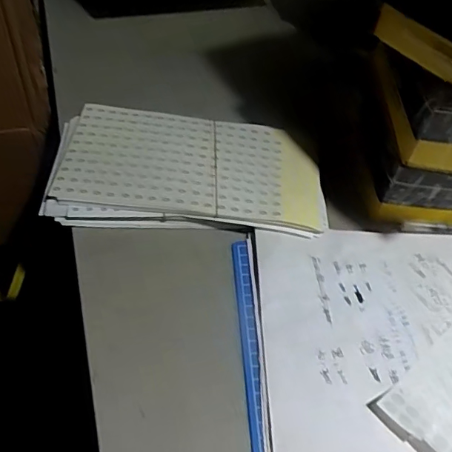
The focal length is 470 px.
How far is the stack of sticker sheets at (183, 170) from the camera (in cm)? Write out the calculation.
Endpoints: (53, 165), (320, 177)
True size ~ 25.2 cm
Apparent size = sqrt((320 - 53)**2 + (177 - 165)**2) = 267 px
Depth = focal length * true size / apparent size = 470 * 25.2 / 267 = 44.4 cm
